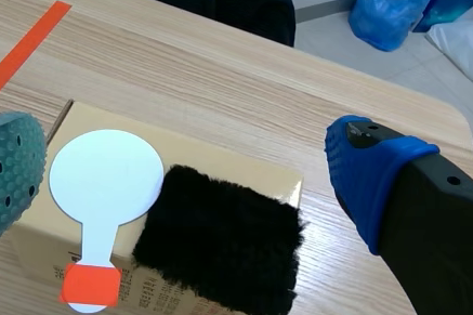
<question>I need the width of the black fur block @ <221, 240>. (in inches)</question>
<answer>~3.7 in</answer>
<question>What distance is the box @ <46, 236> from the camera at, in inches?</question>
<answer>~9.7 in</answer>
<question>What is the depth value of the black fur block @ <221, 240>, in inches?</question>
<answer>~9.9 in</answer>
